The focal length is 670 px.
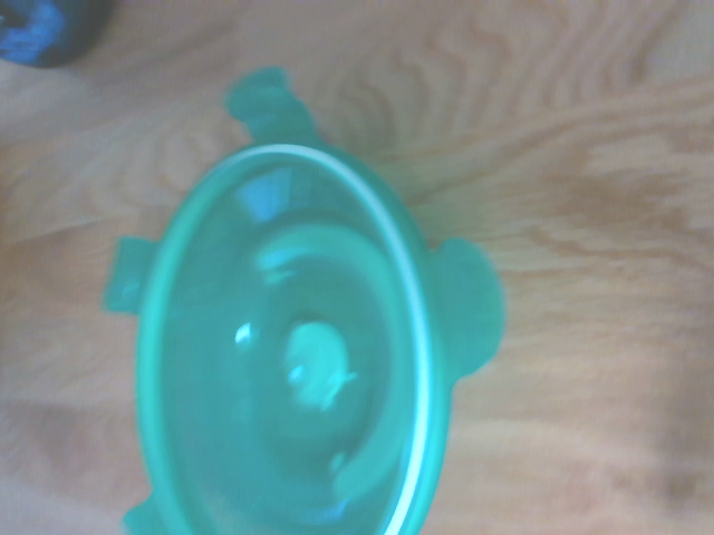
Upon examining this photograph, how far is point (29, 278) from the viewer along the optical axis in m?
0.426

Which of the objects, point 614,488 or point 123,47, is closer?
point 614,488

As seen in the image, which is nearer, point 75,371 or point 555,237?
point 555,237

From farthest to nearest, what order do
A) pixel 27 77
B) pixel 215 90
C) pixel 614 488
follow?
1. pixel 27 77
2. pixel 215 90
3. pixel 614 488

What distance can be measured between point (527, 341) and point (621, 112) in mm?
72

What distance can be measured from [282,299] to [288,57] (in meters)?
0.100

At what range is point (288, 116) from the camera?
278 millimetres

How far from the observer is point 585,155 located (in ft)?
0.644

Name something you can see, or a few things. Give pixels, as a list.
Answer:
- lid [297,367]

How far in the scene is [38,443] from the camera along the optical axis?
0.412m

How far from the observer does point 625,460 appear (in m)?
0.187

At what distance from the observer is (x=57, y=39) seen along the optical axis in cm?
36.9

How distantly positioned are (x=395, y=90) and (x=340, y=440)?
0.126 metres

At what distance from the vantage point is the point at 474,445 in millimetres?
217

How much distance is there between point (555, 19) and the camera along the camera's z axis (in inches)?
8.02

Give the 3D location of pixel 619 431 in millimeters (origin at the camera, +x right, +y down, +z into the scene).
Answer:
(72, 47, 188)

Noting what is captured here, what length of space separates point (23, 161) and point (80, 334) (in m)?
0.131

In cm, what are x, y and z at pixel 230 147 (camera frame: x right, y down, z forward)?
(-5.7, -5.1, 30.2)
